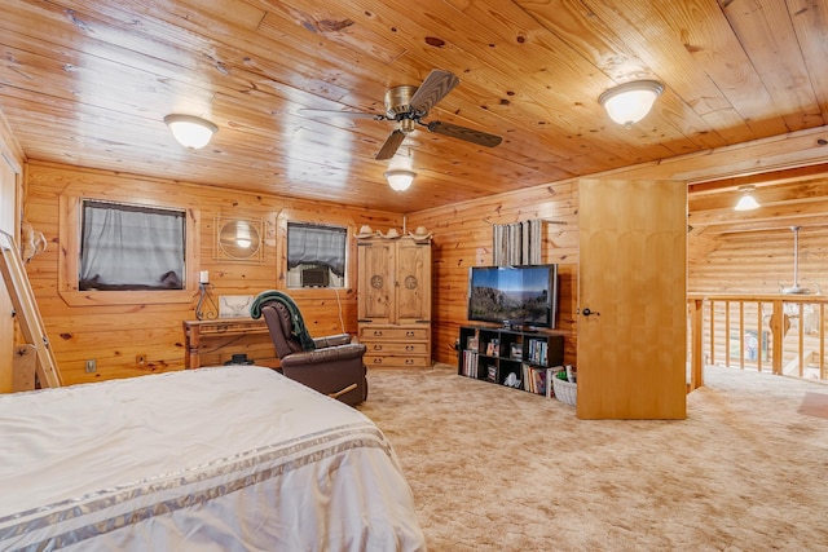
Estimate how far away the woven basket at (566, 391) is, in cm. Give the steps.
Edge pixels: (554, 376), (575, 405)
Physical size ~ 34.8 cm
Size in pixels = sqrt((575 - 554)**2 + (405 - 376)**2) = 36 px
Focal length ~ 410 px
Depth = focal length * physical size / size in pixels = 410 * 34.8 / 36 = 396.3 cm
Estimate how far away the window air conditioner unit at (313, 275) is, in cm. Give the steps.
Edge pixels: (301, 277), (329, 277)
Physical size ~ 38.5 cm
Size in pixels = 329 - 301 = 28 px
Depth = focal length * physical size / size in pixels = 410 * 38.5 / 28 = 563.8 cm
